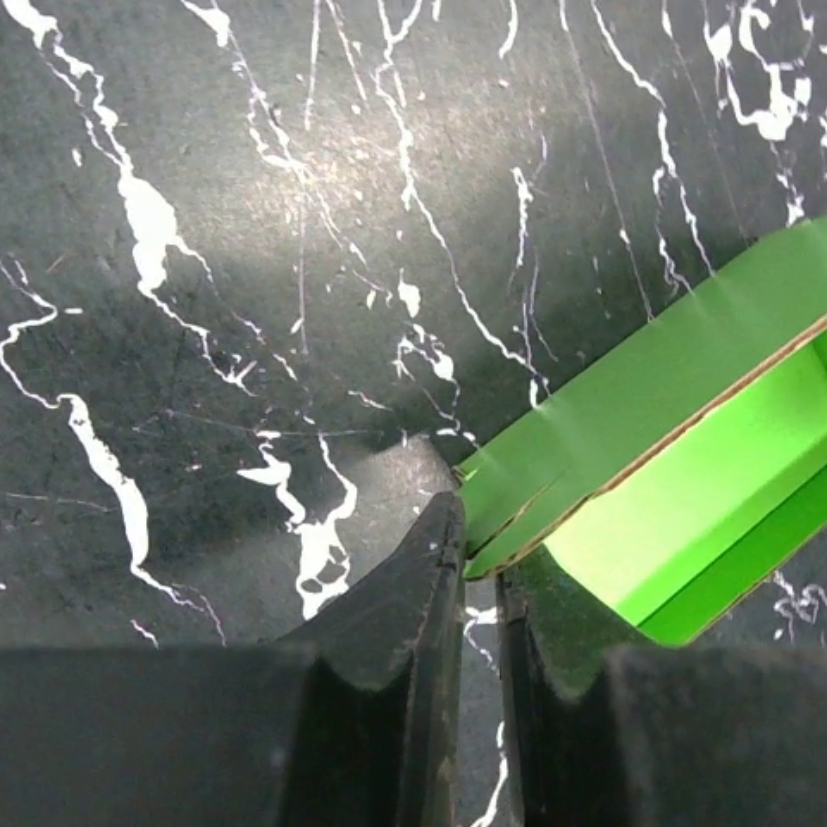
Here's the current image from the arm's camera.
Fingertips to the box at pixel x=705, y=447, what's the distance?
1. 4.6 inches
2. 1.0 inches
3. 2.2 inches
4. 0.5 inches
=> 1
